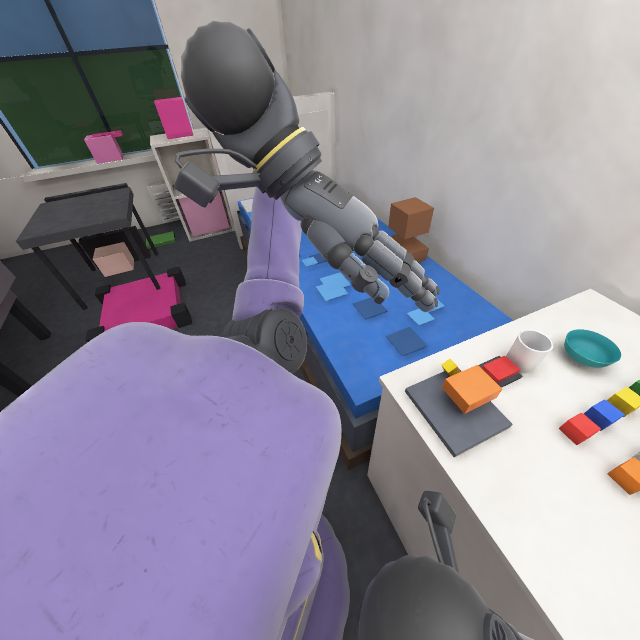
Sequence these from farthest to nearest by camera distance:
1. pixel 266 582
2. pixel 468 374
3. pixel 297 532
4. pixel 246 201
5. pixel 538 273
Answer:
1. pixel 246 201
2. pixel 538 273
3. pixel 468 374
4. pixel 297 532
5. pixel 266 582

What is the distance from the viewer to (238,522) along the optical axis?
23.8 cm

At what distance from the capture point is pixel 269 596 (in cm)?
22.3

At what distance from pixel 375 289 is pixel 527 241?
4.442ft

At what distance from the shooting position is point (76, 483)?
0.248 m

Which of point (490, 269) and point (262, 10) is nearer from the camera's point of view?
point (490, 269)

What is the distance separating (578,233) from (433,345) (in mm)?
654

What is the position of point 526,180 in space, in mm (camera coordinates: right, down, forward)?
(833, -563, 1184)

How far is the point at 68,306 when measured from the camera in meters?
2.413

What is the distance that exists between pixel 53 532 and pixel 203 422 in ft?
0.414

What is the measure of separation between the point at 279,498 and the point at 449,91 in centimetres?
178.2

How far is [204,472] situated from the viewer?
0.259m

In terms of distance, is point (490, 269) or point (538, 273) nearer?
point (538, 273)

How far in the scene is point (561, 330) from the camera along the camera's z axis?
91.5cm

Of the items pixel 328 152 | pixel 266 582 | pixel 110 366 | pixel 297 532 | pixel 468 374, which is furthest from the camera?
pixel 328 152

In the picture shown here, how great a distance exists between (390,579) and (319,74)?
3135 millimetres

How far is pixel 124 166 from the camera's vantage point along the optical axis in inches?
115.98

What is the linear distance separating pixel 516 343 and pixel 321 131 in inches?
93.29

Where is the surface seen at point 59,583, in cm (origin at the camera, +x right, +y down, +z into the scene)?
(-18.3, 18.5, 20.6)

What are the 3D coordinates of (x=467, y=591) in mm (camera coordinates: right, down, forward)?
(74, 136, 147)

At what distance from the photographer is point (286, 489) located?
0.261 meters

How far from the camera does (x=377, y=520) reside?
1.256 meters

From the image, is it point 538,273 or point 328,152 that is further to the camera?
point 328,152
